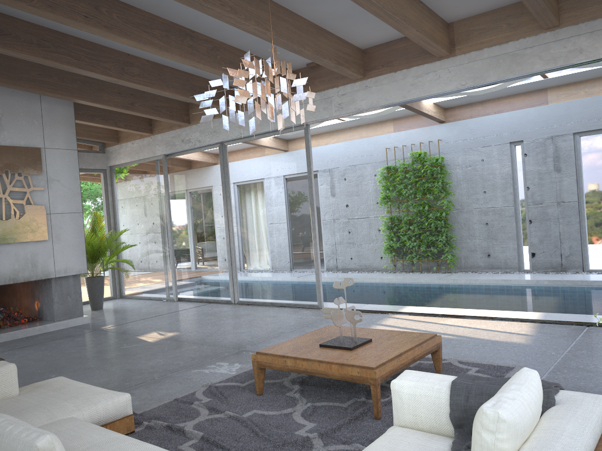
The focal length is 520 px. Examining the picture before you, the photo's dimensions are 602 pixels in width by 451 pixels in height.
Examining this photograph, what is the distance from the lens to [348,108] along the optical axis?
7.07 metres

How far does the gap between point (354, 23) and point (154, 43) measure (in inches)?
89.4

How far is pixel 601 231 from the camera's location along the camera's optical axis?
911 centimetres

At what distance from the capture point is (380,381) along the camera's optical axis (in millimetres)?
3416

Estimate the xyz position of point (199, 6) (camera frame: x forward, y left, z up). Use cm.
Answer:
(475, 93, 199)

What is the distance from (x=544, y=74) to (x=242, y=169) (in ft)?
17.5

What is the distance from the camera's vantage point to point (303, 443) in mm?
3094

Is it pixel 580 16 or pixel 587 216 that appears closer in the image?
pixel 580 16

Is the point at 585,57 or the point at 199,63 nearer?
the point at 585,57

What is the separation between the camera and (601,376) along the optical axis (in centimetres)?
392

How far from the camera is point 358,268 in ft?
39.9

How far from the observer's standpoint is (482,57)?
590 cm

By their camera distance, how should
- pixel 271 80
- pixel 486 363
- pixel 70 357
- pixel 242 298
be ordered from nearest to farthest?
1. pixel 271 80
2. pixel 486 363
3. pixel 70 357
4. pixel 242 298

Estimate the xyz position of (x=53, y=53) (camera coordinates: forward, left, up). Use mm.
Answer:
(5993, 2849, 1984)

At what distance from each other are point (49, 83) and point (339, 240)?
724 cm

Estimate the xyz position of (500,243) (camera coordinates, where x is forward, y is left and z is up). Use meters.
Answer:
(10.11, -3.87, -0.35)

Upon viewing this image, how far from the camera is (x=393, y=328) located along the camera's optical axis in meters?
6.05

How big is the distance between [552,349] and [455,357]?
0.89 meters

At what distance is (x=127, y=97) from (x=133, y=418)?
5.86m

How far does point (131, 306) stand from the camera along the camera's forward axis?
30.9 ft

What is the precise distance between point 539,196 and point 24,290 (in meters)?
9.06

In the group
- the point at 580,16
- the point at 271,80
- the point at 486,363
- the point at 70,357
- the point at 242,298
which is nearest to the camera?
the point at 271,80

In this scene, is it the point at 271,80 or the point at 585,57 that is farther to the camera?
the point at 585,57
